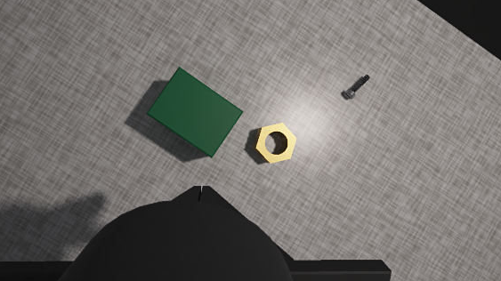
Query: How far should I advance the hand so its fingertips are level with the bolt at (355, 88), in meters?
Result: 0.175 meters from the fingertips.
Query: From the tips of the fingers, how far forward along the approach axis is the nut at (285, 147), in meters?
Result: That'd be 0.149 meters.
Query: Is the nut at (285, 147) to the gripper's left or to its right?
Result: The nut at (285, 147)? right.
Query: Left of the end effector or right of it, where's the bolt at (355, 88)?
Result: That's right.
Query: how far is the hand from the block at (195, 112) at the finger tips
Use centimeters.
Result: About 11.5 centimeters.
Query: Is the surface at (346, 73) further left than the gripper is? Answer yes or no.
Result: No
